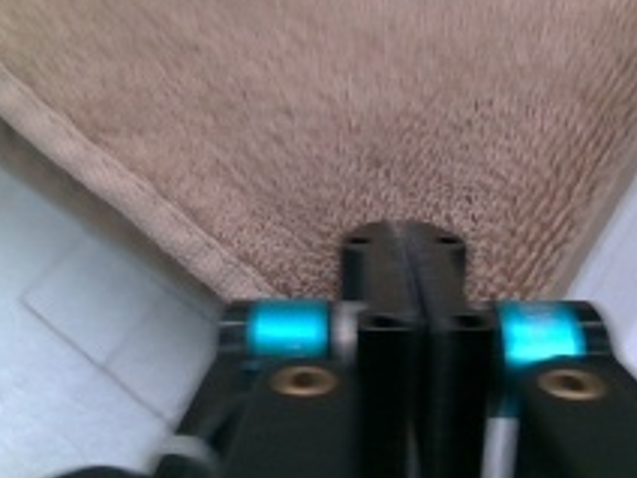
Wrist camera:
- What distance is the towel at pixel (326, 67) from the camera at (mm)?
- Roughly 153 millimeters
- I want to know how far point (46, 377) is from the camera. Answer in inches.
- Roughly 5.0 inches
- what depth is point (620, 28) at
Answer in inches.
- Roughly 6.4 inches
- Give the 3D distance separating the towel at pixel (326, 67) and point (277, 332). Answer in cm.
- Roughly 8.8 centimeters
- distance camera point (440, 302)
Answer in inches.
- Roughly 3.3 inches
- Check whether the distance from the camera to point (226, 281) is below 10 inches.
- Yep
